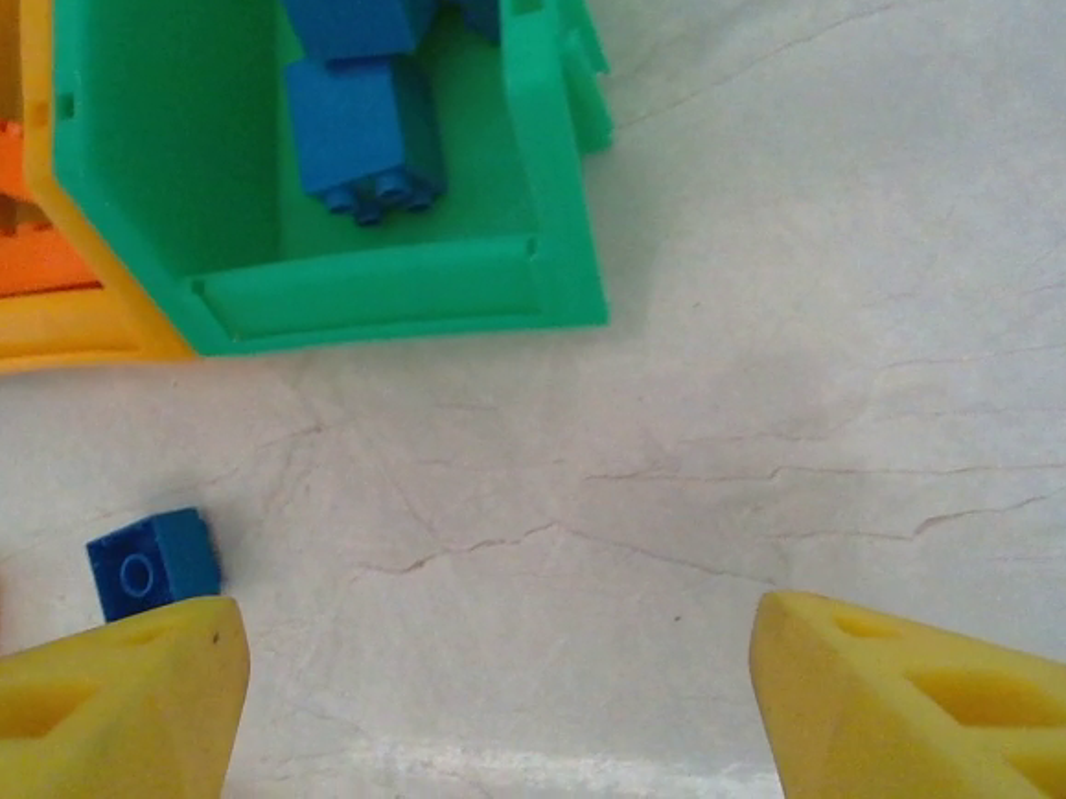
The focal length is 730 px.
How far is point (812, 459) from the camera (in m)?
0.183
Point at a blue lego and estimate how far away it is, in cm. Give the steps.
Location: (153, 560)
Endpoints: (95, 578), (214, 547)
Span in pixels = √((214 - 95)² + (578 - 547)²) = 123 px
Physical span ≈ 3.8 cm
Distance = focal length · physical span / span in pixels = 730 · 3.8 / 123 = 22.6 cm
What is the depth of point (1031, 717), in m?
0.066
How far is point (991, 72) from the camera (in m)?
0.173
